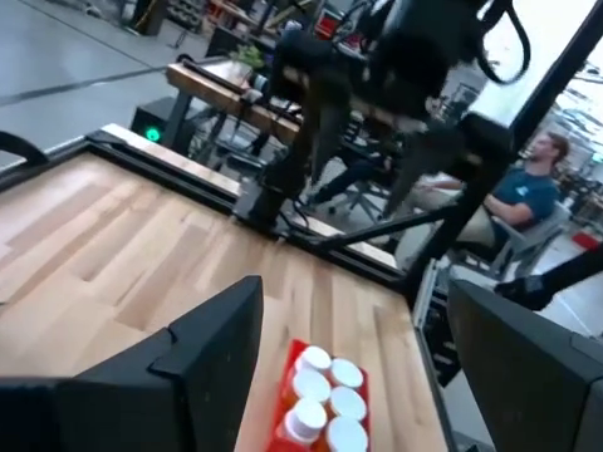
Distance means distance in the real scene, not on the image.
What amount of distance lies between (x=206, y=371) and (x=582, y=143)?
17.205ft

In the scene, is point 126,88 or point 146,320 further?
point 126,88

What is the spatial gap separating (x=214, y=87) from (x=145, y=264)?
1333mm

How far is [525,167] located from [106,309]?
10.129ft

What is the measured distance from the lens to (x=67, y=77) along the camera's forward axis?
10.714ft

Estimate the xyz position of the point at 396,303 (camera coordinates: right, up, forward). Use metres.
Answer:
(0.204, -0.166, 0.863)

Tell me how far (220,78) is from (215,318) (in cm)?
192.8

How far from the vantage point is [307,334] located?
2.113ft

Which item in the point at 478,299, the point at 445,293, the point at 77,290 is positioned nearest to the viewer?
the point at 478,299

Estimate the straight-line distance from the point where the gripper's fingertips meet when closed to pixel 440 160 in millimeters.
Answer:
218

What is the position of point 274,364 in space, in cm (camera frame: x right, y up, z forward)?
(-3.6, -19.0, 55.7)

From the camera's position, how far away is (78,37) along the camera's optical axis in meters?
4.214

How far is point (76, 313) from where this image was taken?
48.8 centimetres

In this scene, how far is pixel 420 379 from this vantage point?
0.674 metres

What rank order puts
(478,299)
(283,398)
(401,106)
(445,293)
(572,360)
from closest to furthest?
(572,360) → (478,299) → (401,106) → (283,398) → (445,293)

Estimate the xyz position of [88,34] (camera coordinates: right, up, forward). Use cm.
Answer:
(-222.1, 200.4, 437.0)

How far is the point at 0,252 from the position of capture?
20.21 inches

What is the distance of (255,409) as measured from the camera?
1.584ft

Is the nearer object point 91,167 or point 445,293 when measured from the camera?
point 91,167

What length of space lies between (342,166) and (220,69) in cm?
147.0

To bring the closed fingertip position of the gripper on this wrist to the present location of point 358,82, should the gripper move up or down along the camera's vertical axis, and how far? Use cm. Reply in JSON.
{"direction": "up", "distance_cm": 12.4}

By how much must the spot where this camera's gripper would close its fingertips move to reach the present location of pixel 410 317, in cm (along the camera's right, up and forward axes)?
(21.2, -17.1, 73.2)

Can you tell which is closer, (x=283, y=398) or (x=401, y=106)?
(x=401, y=106)

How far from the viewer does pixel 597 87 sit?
406.4cm

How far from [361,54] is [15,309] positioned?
1.462 ft

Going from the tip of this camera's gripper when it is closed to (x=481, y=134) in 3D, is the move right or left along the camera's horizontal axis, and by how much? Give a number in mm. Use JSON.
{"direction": "right", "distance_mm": 115}

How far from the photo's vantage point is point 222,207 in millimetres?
848
